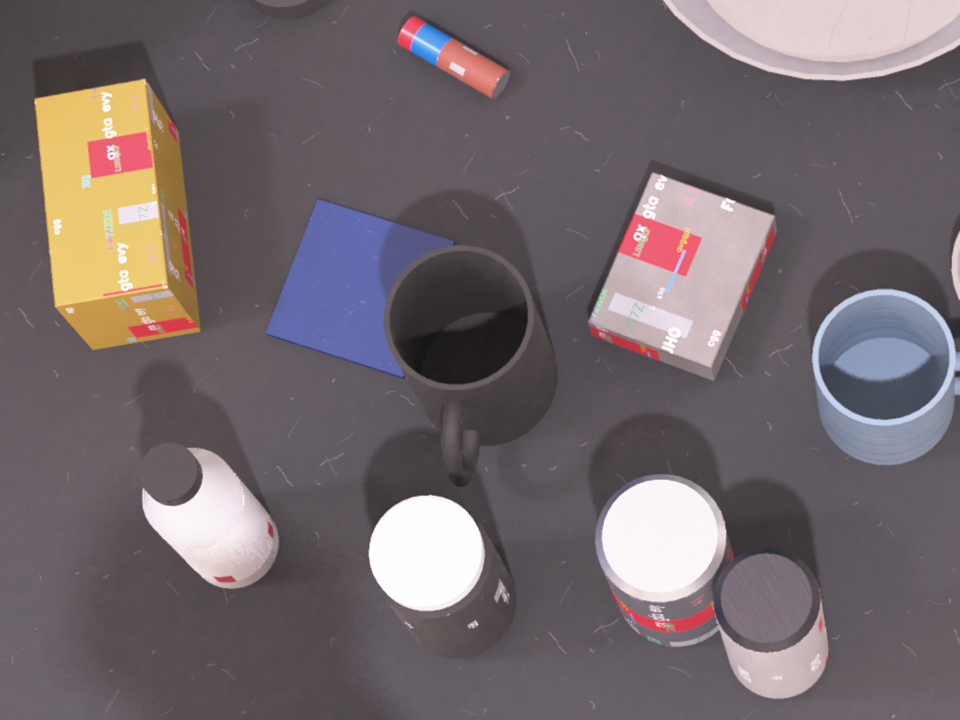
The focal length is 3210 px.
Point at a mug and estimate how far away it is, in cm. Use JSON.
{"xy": [466, 341], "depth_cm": 177.9}
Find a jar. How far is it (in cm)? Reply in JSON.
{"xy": [442, 576], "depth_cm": 161.2}
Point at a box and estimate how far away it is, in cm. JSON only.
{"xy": [683, 276], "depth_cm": 174.8}
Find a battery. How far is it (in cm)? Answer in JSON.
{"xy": [453, 57], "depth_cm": 181.3}
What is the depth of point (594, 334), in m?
1.769
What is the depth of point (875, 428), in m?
1.661
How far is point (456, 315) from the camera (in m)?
1.777
